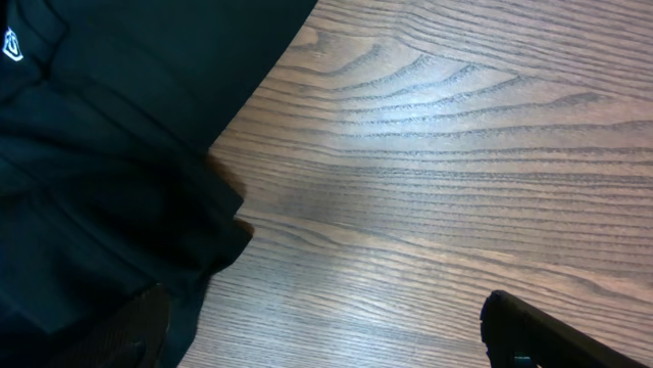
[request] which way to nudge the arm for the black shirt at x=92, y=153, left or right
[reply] left
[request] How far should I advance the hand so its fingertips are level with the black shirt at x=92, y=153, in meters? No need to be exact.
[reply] 0.11
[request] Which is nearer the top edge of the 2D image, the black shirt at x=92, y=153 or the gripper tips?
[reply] the black shirt at x=92, y=153
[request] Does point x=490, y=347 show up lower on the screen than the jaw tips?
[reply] yes
